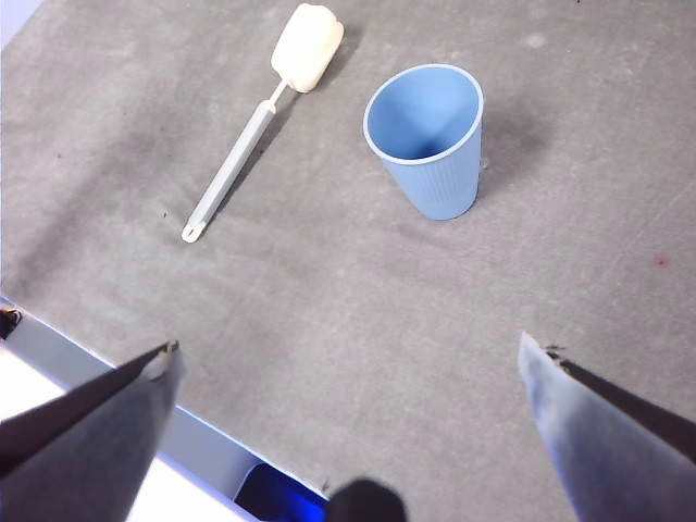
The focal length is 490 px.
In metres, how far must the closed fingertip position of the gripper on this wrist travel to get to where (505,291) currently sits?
0.272

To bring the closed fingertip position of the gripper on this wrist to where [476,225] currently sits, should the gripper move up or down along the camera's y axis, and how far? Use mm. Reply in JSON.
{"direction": "up", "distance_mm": 54}

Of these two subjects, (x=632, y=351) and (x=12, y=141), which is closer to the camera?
(x=632, y=351)

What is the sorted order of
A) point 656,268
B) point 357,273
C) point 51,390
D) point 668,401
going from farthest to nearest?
point 51,390 > point 357,273 > point 656,268 > point 668,401

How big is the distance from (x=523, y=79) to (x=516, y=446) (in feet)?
1.042

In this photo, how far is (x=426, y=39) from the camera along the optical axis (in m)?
0.506

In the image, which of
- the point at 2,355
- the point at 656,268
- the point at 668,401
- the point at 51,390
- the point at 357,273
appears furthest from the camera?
the point at 2,355

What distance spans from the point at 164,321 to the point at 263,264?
0.356 feet

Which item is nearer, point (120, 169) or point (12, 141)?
point (120, 169)

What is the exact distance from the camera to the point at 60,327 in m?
0.498

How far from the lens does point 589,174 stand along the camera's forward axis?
39.6cm

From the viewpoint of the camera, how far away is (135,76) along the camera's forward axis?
62.5 centimetres

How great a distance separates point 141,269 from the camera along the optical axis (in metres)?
0.497

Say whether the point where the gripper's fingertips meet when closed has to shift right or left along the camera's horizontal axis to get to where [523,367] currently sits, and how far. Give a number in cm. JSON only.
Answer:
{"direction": "right", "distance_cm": 3.9}

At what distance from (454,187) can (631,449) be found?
0.301 meters

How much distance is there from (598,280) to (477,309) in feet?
0.292

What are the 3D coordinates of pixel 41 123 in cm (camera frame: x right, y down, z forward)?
(-41.4, -17.9, 64.7)

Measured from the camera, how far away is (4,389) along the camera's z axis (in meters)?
0.498

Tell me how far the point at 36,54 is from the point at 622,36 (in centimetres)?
76.9

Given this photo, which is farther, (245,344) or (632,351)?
(245,344)

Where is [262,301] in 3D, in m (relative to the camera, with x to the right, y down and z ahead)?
(-0.085, 0.038, 0.441)

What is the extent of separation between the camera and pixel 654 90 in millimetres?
408

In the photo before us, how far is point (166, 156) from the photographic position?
1.806ft

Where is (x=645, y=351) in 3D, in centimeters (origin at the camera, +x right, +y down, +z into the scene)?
(19.6, 6.3, 33.5)

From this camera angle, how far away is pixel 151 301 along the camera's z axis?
0.477 m

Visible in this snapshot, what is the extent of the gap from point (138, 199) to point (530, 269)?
41.0 centimetres

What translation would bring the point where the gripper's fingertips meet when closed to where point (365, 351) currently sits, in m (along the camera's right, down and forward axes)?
(0.008, 0.049, 0.260)
